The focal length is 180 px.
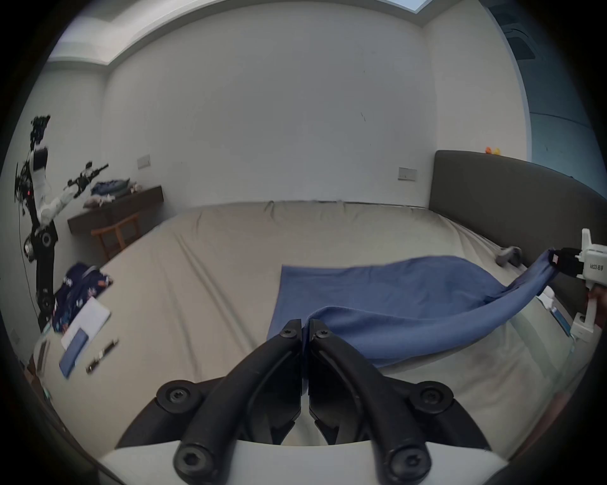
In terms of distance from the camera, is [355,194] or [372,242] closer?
[372,242]

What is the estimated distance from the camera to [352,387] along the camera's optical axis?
51mm

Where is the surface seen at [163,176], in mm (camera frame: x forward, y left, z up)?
(1124, 1159, 553)

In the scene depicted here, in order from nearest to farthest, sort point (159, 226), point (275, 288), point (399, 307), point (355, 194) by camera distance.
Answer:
point (399, 307) → point (275, 288) → point (159, 226) → point (355, 194)

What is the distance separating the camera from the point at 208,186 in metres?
1.200

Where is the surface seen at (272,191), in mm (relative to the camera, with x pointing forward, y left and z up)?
(1247, 228, 372)

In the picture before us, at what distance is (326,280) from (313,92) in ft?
3.999

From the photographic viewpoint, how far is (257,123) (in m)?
1.027

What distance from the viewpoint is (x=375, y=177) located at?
3.996 ft

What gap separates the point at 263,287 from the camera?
1.455 ft

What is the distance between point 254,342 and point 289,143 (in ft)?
3.880

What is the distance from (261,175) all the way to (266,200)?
192 mm

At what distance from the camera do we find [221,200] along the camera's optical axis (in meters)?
1.255

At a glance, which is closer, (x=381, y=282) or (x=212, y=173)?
(x=381, y=282)

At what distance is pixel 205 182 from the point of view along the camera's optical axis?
1.185m

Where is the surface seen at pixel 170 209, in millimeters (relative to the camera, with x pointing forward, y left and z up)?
(1256, 1138, 292)

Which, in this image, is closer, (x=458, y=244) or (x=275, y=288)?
(x=275, y=288)

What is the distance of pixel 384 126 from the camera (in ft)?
3.422

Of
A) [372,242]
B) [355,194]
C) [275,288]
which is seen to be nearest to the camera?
[275,288]

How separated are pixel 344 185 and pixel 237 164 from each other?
78.2 centimetres

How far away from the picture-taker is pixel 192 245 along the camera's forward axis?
0.656m

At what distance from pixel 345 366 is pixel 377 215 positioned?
1068 millimetres

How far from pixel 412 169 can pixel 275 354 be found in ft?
5.069
